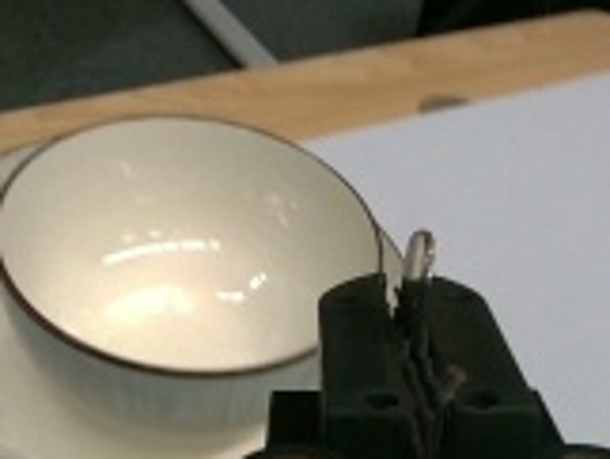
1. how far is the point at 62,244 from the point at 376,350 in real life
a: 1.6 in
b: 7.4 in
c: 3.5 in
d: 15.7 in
b
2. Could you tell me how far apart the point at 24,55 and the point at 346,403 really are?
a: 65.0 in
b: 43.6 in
a
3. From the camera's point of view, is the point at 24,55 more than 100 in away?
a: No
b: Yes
a
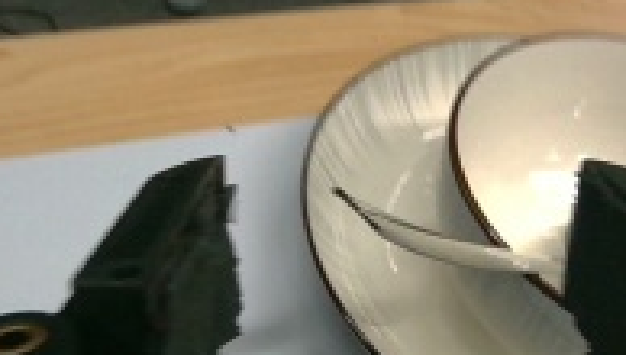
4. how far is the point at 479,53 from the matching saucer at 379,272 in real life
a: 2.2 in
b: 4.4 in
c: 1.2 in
b
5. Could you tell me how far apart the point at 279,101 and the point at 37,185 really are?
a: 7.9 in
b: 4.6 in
b
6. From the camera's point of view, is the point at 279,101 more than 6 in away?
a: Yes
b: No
a
